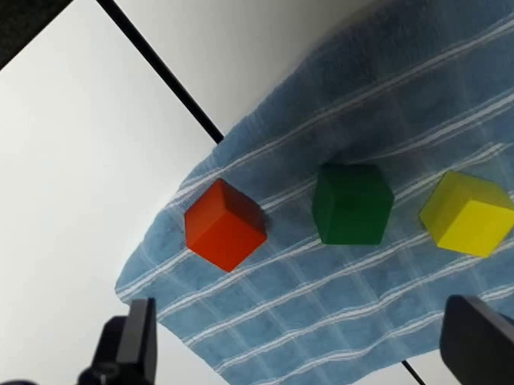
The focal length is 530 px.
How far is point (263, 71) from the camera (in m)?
0.403
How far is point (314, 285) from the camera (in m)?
0.540
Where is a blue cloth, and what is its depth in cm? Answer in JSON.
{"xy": [506, 79], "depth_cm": 40.3}
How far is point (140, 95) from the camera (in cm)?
41.5
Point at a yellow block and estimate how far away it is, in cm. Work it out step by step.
Location: (469, 214)
Edge pixels: (447, 248), (491, 182)
Apparent size = √((491 - 447)² + (248 - 182)²) = 79 px
True size ≈ 6.8 cm
Distance = focal length × true size / apparent size = 530 × 6.8 / 79 = 45.6 cm
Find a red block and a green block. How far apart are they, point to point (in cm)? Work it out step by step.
Red block: at (223, 217), depth ≈ 42.5 cm
Green block: at (353, 194), depth ≈ 41.7 cm
Gap across the image ≈ 10.4 cm
Depth gap = 42.5 - 41.7 = 0.8 cm
Distance = √(gap across the image² + depth gap²) = √(10.4² + 0.8²) = 10.4 cm
